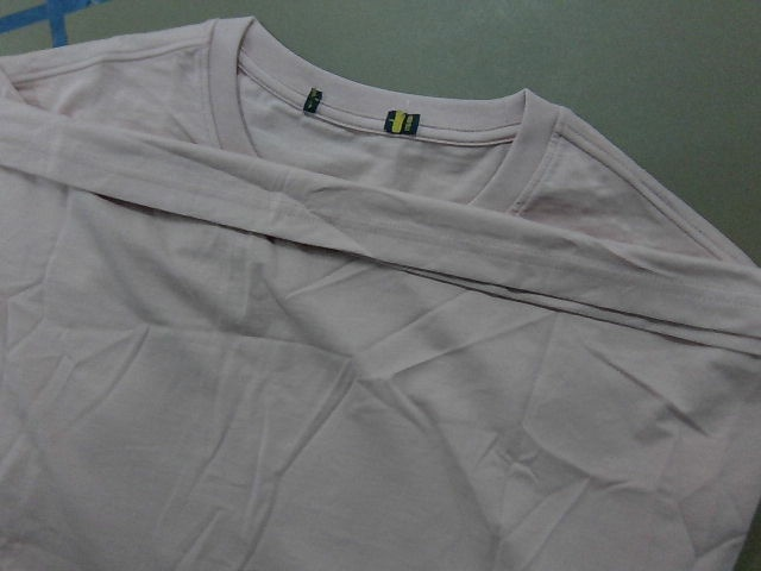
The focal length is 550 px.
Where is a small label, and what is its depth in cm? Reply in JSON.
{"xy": [400, 121], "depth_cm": 28.7}
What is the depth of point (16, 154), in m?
0.319
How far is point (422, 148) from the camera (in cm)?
28.6
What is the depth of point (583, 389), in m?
0.267
